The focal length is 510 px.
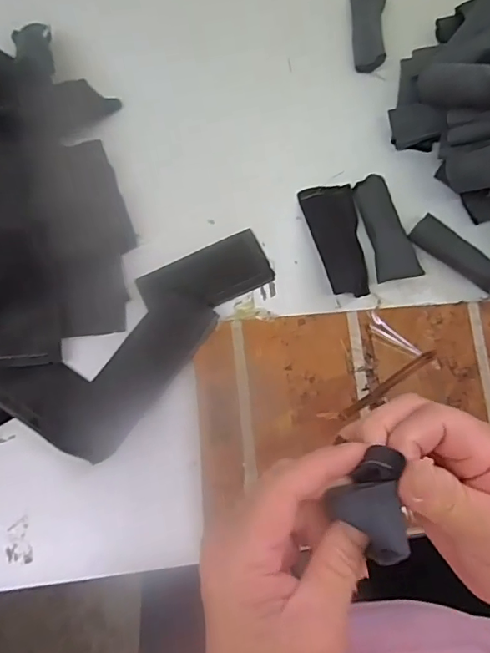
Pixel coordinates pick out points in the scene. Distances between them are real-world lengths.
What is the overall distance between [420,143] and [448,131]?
1.99 inches

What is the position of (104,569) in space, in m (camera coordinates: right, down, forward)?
(-0.105, 0.183, 0.399)

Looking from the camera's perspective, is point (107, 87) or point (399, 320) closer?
point (399, 320)

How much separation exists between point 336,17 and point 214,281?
0.331 meters

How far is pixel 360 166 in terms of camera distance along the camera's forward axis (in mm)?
485

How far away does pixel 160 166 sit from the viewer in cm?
48.4

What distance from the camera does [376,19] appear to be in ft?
1.721

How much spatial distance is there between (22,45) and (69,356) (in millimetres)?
311

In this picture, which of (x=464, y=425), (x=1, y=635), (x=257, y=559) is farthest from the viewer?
(x=1, y=635)

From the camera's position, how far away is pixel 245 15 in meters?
0.553

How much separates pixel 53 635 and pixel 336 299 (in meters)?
1.053

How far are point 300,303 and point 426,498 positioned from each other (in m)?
0.259

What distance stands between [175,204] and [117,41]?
215mm

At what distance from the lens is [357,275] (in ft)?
1.495

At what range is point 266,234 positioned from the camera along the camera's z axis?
1.550 feet

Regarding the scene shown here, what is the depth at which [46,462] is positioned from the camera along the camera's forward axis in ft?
1.389

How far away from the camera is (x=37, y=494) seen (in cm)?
42.2

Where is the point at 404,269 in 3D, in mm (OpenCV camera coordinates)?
(144, -52, 447)

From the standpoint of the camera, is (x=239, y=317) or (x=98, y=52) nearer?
(x=239, y=317)

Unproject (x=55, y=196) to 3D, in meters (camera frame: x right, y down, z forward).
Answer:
(-0.160, -0.111, 0.434)

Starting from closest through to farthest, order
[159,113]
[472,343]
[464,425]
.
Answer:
[464,425]
[472,343]
[159,113]

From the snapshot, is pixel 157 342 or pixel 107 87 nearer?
pixel 157 342

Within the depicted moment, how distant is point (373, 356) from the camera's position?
0.433m
